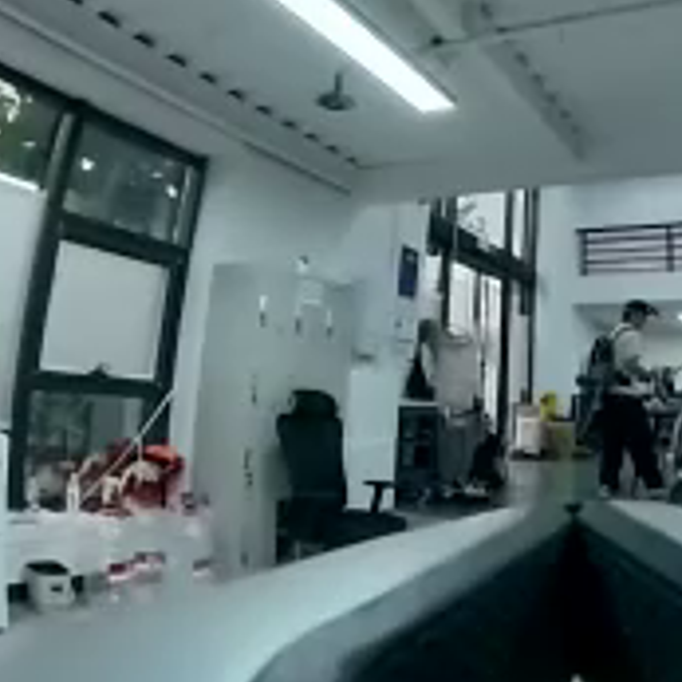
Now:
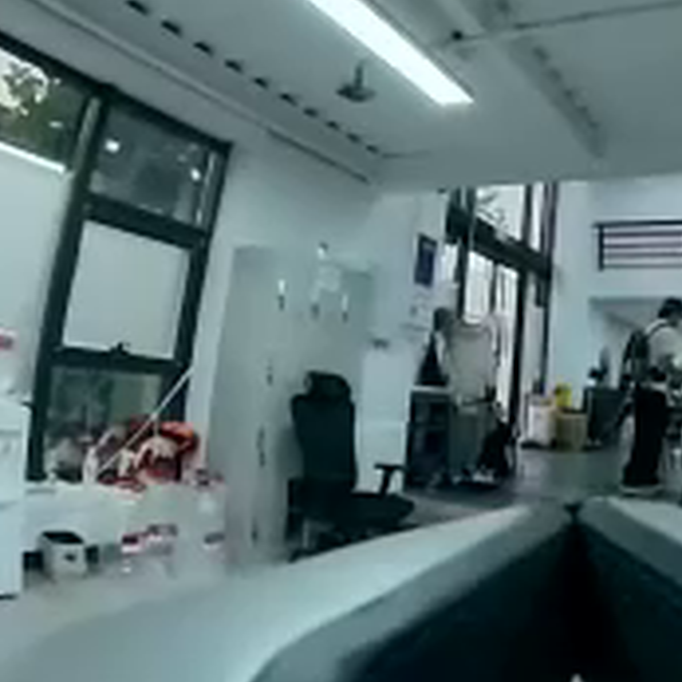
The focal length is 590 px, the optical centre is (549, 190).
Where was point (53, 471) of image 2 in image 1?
[35, 499]
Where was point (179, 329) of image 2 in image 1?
[159, 349]
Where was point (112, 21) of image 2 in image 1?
[83, 34]
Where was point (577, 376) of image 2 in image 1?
[564, 384]
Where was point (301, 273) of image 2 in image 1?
[283, 289]
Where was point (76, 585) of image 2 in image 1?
[64, 614]
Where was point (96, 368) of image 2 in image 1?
[75, 392]
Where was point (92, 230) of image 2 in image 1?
[67, 250]
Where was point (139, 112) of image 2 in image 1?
[114, 127]
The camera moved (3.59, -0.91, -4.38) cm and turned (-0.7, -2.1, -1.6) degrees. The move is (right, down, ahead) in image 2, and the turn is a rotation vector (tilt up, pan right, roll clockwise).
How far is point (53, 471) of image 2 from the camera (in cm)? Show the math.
Match in image 1: (35, 499)
Lens distortion: too large to triangulate
Depth by eye ~ 227.2 cm
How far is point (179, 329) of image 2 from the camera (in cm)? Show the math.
Match in image 1: (159, 349)
Lens distortion: too large to triangulate
Depth by eye ~ 308.1 cm
